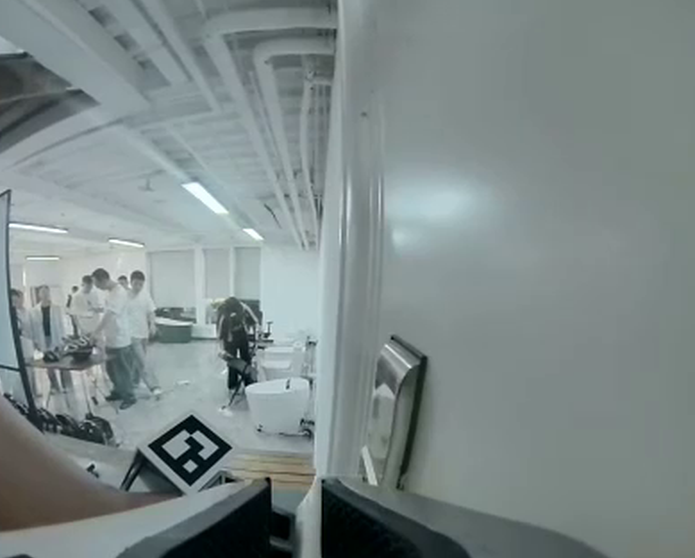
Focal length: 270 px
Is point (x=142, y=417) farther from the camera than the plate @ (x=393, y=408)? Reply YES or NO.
YES
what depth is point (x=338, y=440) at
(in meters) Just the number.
0.333
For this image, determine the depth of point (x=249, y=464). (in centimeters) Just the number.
164.9
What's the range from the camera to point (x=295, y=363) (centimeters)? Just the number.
345.4
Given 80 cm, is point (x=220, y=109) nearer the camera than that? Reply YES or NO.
NO
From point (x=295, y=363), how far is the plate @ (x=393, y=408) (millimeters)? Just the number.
3533
